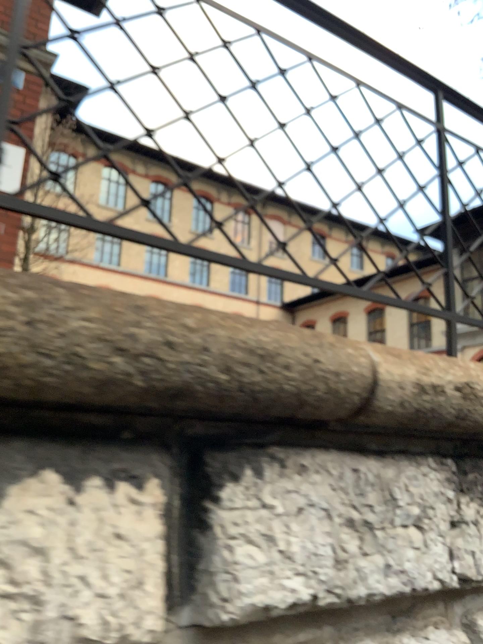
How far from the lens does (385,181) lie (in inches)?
65.8

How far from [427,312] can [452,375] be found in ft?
1.26

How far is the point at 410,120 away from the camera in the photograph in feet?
5.82

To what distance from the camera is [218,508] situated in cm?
104

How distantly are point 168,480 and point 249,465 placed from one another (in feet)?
0.53

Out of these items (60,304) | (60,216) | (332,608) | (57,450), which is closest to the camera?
(60,304)

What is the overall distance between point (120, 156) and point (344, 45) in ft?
3.08

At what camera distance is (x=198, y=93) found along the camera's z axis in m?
1.32

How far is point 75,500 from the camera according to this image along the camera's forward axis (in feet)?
2.92

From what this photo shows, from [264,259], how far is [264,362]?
0.38 metres

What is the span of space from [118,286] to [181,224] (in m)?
0.27

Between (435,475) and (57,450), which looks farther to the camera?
(435,475)

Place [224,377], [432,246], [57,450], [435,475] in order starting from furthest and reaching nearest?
[432,246] → [435,475] → [224,377] → [57,450]

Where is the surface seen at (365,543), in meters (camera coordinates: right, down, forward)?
(0.27, 0.50, 1.19)

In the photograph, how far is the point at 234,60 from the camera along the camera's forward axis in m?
1.40

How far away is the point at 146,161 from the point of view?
47.0 inches

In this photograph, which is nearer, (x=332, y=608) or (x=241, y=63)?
(x=332, y=608)

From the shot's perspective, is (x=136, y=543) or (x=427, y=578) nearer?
(x=136, y=543)

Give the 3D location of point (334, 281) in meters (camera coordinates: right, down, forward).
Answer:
(0.25, -0.09, 1.45)

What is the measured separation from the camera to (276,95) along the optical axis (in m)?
1.46

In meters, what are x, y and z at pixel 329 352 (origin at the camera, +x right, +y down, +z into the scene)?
(0.18, 0.08, 1.12)

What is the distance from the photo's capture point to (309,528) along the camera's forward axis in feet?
3.69

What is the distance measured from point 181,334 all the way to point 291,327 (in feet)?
0.91
